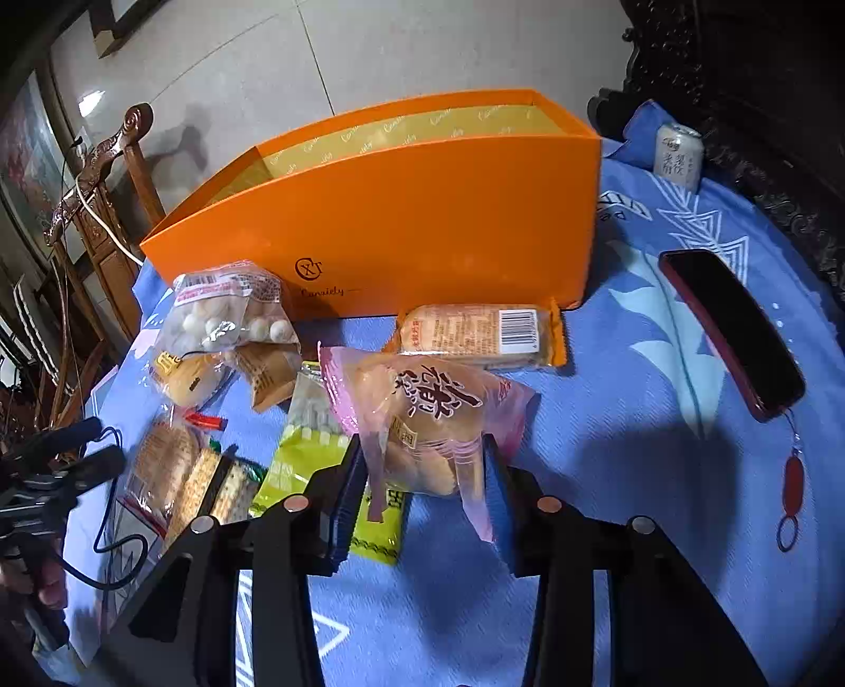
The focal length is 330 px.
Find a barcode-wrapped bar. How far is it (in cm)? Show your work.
Location: (476, 333)
Edge pixels: (392, 338), (563, 333)
Span in pixels = √((563 − 392)² + (338 − 333)²) = 171 px
Real span ≈ 9.9 cm
Distance = focal length × real span / span in pixels = 330 × 9.9 / 171 = 19.1 cm
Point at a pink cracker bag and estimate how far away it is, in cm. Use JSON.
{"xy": [418, 412], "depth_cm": 12.9}
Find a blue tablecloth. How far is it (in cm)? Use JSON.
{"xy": [660, 476], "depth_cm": 12.3}
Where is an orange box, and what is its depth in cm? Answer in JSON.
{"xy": [423, 222], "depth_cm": 16.2}
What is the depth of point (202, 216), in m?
0.163
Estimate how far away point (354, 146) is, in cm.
31.2
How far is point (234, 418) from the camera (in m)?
0.203
